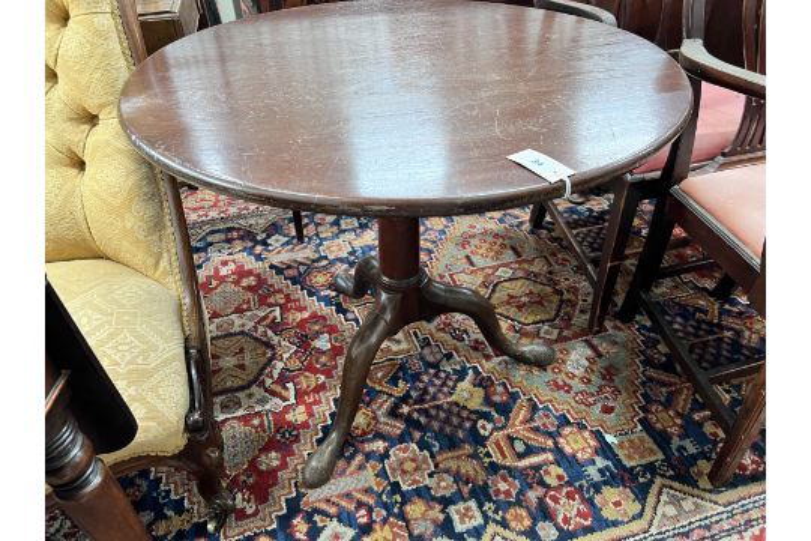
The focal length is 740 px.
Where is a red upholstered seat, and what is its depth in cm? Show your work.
Pixel: (708, 128)
Opposite edges: (634, 172), (742, 95)
Size in the image = √((742 - 634)² + (172 - 95)²) = 133 px
Real size ≈ 30.2 cm
Depth = focal length · real size / size in the image = 740 · 30.2 / 133 = 168.0 cm
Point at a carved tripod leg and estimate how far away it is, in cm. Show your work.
Pixel: (353, 385)
Opposite edges: (311, 487), (391, 293)
Size in the image = √((391 - 311)² + (487 - 293)²) = 210 px
Real size ≈ 43.3 cm
Depth = focal length · real size / size in the image = 740 · 43.3 / 210 = 152.6 cm
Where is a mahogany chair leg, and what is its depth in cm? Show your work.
Pixel: (613, 248)
Opposite edges: (593, 331), (630, 179)
Size in the image = √((630 - 593)² + (331 - 179)²) = 156 px
Real size ≈ 35.2 cm
Depth = focal length · real size / size in the image = 740 · 35.2 / 156 = 167.0 cm
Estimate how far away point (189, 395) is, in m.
1.21
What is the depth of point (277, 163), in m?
1.07
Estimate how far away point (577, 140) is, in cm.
110.6
